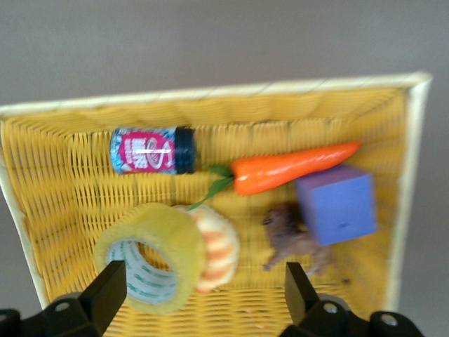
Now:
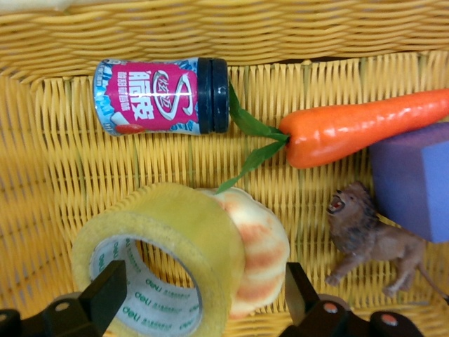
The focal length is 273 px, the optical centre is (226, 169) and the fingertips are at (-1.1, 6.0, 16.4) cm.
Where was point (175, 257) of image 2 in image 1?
[160, 253]
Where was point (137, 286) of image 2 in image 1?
[136, 270]
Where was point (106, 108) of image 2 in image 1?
[117, 161]
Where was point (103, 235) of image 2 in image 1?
[115, 238]
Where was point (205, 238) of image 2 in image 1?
[178, 241]
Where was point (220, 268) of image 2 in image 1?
[188, 260]
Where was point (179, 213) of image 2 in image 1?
[162, 225]
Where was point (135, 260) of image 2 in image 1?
[134, 253]
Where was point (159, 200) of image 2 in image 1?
[150, 217]
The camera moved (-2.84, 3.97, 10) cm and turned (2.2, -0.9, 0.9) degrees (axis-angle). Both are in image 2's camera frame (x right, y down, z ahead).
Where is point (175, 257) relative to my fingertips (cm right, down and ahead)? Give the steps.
Match in image 1: (160, 253)
Lens distortion: small, but there's too little parallax to triangulate reliably
Estimated depth ≈ 15.3 cm
Right of the camera = (x − centre x) × depth ÷ focal length = (175 − 226) × 15.3 ÷ 273 = -2.9 cm
Down from the camera = (y − centre y) × depth ÷ focal length = (257 − 169) × 15.3 ÷ 273 = 4.9 cm
Offset = (right, down, depth) − fingertips = (-2.9, 4.9, 15.3) − (-1.1, 6.0, 16.4) = (-1.8, -1.1, -1.1) cm
Would the fingertips close on that exact spot? maybe
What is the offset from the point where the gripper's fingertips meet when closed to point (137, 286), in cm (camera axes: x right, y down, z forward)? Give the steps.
Match in image 1: (136, 270)
Lens distortion: small
Without the rotation = (136, 270) rotated by (-2.2, 0.9, -0.9) degrees = (141, 283)
Shift in x = 141 − 137 = 4 px, too small to triangulate
Estimated depth ≈ 21.1 cm
Right of the camera = (x − centre x) × depth ÷ focal length = (137 − 226) × 21.1 ÷ 273 = -6.9 cm
Down from the camera = (y − centre y) × depth ÷ focal length = (286 − 169) × 21.1 ÷ 273 = 9.0 cm
Offset = (right, down, depth) − fingertips = (-6.9, 9.0, 21.1) − (-1.1, 6.0, 16.4) = (-5.8, 3.0, 4.7) cm
Would the fingertips close on that exact spot? no
